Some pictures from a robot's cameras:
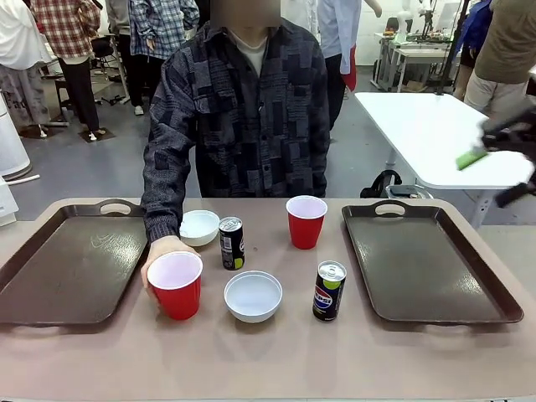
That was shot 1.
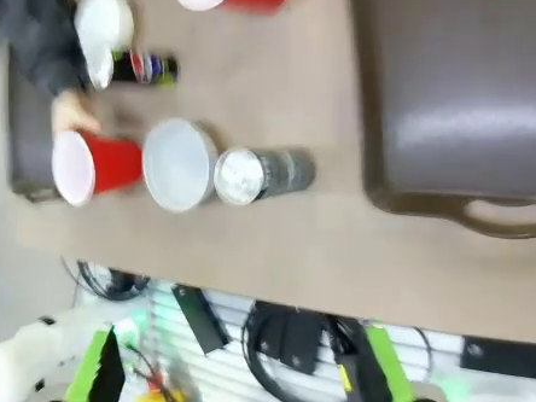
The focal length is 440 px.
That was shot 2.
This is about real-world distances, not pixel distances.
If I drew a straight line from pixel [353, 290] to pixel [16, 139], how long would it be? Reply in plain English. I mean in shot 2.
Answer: It comes to 74.9 cm.
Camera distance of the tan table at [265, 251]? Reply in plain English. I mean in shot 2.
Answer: About 52.7 cm from the camera.
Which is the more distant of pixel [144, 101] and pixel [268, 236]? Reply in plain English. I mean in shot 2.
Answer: Farther: pixel [144, 101]
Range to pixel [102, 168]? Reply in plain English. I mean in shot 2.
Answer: 53.9 cm.
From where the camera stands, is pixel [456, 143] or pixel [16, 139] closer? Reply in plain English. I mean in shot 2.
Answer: Looks like pixel [456, 143].
